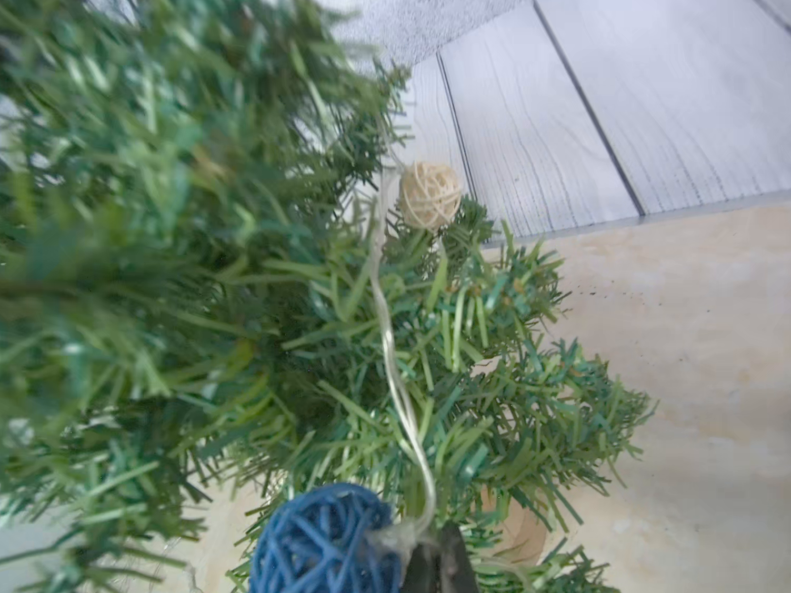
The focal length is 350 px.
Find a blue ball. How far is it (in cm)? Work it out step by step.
Location: (326, 578)
Opposite edges: (253, 554), (396, 554)
Apparent size = 396 - 253 = 143 px
Real size: about 3.0 cm
Distance from the camera = focal length * real size / apparent size = 350 * 3.0 / 143 = 7.3 cm
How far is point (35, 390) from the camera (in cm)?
7.0
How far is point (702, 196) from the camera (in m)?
0.41
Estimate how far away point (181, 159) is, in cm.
7.0
